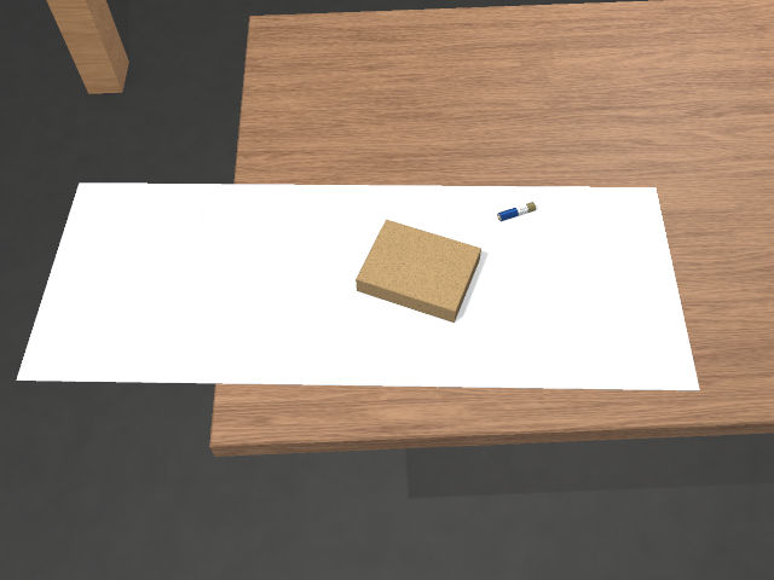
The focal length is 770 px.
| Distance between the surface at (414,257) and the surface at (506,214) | 12.4 centimeters |
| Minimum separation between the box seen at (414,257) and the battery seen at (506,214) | 5.7 centimeters |
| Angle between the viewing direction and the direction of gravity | 33° |
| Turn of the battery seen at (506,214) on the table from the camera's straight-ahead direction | 70° |
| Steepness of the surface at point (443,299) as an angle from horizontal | 1° |
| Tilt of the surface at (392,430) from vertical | 88° |
